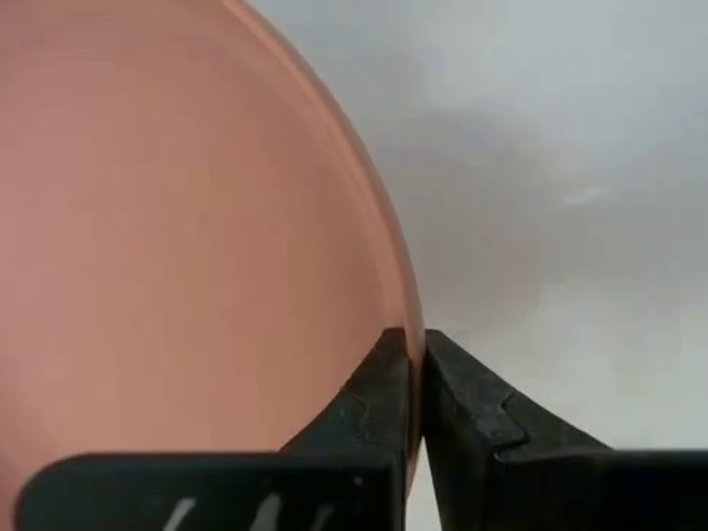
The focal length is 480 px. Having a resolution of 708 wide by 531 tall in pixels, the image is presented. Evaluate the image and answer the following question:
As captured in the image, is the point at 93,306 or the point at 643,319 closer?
the point at 93,306

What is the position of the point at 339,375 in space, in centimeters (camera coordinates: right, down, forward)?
(-0.3, 2.8, 12.2)

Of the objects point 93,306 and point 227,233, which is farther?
point 93,306

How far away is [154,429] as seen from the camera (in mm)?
151

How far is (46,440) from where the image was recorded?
16.8 centimetres

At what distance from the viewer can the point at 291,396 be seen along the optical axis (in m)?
0.130

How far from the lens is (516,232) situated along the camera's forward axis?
0.199 meters

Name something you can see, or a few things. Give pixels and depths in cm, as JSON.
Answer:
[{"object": "white table", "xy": [640, 192], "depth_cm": 17.8}, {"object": "terracotta plate", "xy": [124, 251], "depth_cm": 14.3}]

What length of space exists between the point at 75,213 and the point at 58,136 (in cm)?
2.2

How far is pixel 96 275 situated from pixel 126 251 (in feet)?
0.047

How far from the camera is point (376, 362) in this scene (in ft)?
0.273

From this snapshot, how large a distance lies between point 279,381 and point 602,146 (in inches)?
5.89

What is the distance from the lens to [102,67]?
129 mm

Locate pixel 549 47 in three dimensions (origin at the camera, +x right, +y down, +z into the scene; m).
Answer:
(0.078, -0.086, 0.185)

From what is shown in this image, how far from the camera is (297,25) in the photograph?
230 mm

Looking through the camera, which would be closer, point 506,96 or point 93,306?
point 93,306

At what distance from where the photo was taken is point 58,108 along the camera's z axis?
13.8 centimetres
